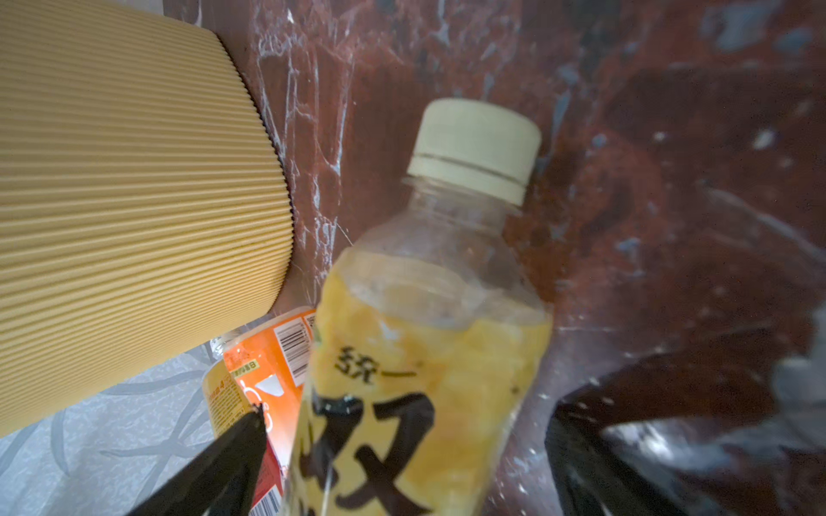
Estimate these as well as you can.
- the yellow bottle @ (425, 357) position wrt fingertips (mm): right 6 / up 43 / back 16
